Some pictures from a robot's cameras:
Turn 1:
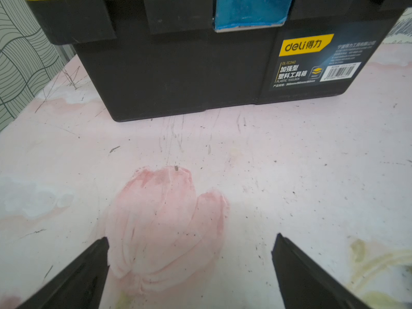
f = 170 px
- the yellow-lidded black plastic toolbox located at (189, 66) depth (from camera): 18 centimetres
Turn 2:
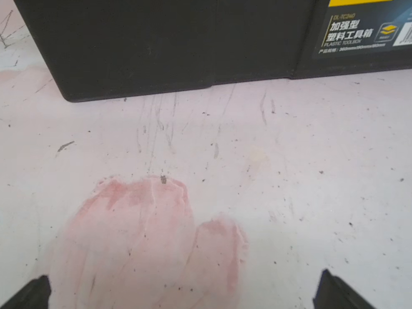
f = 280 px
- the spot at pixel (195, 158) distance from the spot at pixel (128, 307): 10 centimetres
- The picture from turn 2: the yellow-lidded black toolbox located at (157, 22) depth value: 18 centimetres
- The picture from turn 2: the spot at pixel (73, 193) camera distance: 19 centimetres
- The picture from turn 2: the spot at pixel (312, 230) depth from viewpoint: 18 centimetres
